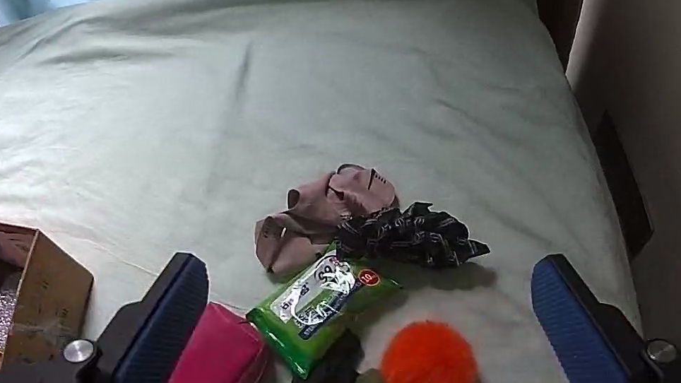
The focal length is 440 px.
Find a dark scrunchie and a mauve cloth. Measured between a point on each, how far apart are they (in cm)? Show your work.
Dark scrunchie: at (412, 236), depth ~ 34.4 cm
Mauve cloth: at (323, 215), depth ~ 37.0 cm
Difference in the image plane ~ 7.4 cm
Depth difference = 37.0 - 34.4 = 2.6 cm
Distance = sqrt(difference in the image plane**2 + depth difference**2) = sqrt(7.4**2 + 2.6**2) = 7.8 cm
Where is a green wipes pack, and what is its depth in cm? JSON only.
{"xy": [327, 307], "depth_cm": 30.7}
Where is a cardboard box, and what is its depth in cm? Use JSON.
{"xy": [62, 282], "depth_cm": 31.3}
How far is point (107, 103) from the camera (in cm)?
52.0
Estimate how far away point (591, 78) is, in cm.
75.0
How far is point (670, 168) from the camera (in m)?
0.471
